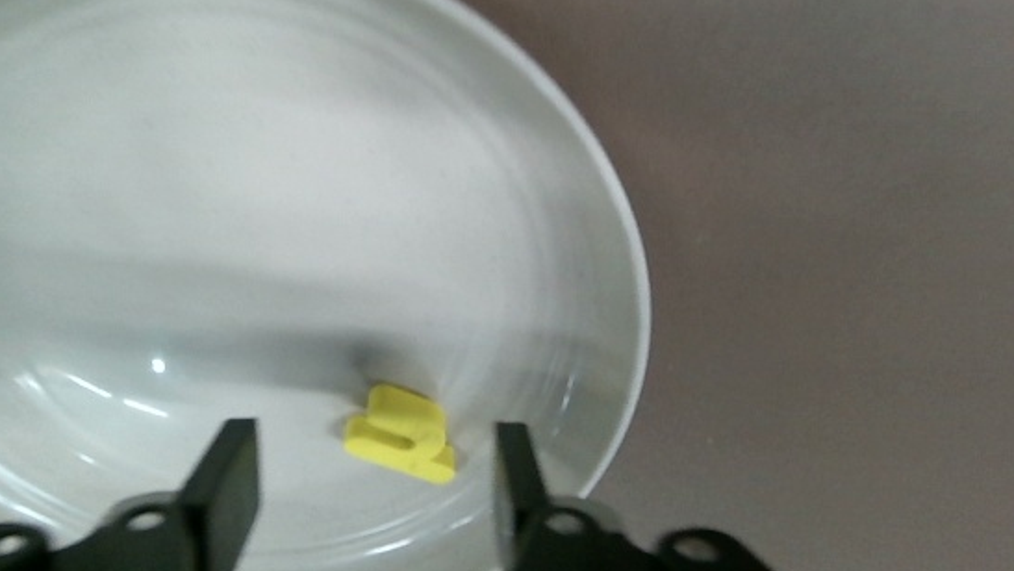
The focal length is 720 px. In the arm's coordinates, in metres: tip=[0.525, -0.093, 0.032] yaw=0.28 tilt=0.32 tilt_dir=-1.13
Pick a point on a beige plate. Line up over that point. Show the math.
Beige plate: pixel (54, 123)
Where the gripper would land: (379, 373)
Gap right in the picture: about -0.070 m
Gap up in the picture: about 0.072 m
Picture right, in the arm's axes = (cos(yaw), sin(yaw)) = (cos(0.28), sin(0.28)) = (0.961, 0.276)
Picture up, in the arm's axes = (-sin(yaw), cos(yaw)) = (-0.276, 0.961)
Move = gap right * picture right + gap up * picture up = -0.070 * (0.961, 0.276) + 0.072 * (-0.276, 0.961) = (-0.087, 0.050) m
Goal = tip + move = (0.525, -0.093) + (-0.087, 0.050) = (0.438, -0.043) m
Distance to move = sqrt((-0.087)^2 + 0.050^2) = 0.100 m
Lined up before the move (within 0.02 m)? 0.100 >= 0.02, so no
